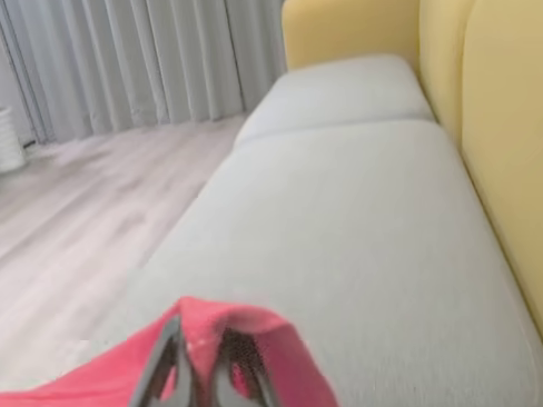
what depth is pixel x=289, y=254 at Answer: 80.7 cm
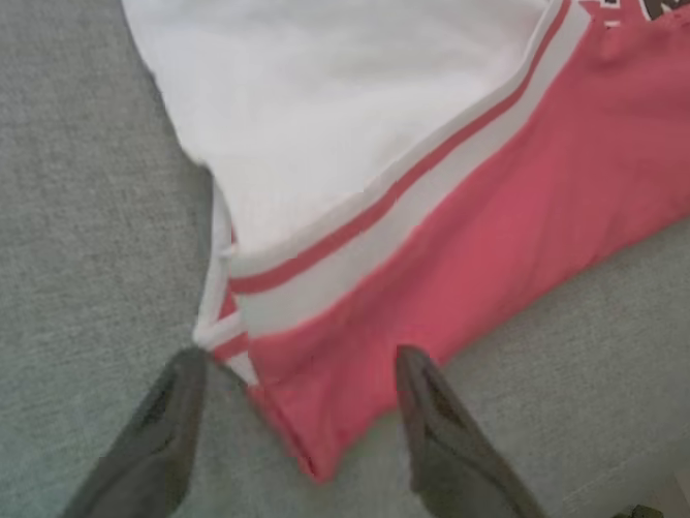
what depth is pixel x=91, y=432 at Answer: 8.8 cm
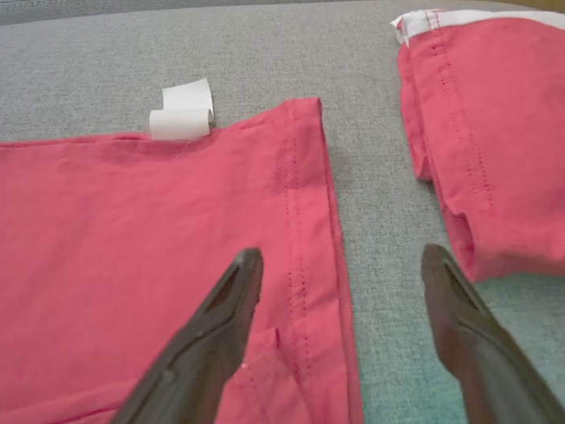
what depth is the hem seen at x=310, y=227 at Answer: 15.3 cm
